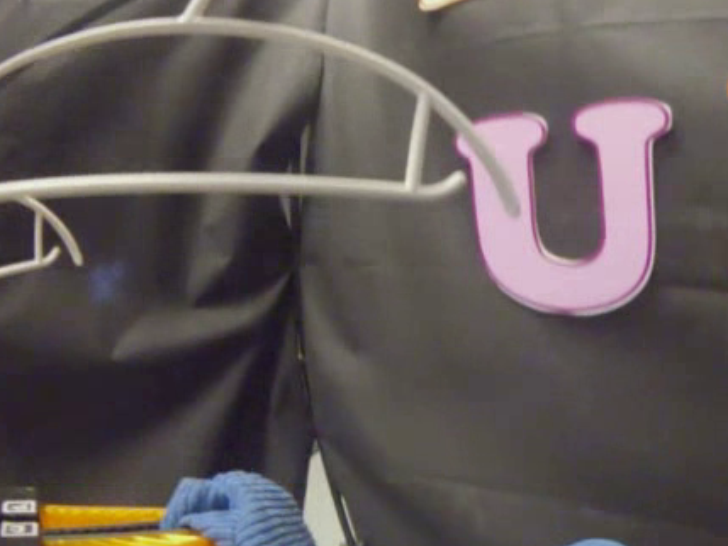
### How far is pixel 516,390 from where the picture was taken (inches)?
26.3

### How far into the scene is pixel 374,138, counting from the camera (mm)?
845

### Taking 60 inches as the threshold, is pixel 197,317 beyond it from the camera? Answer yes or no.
no

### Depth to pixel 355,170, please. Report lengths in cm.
87.5

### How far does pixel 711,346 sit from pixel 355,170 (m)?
0.616

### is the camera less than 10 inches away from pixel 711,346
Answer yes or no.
no

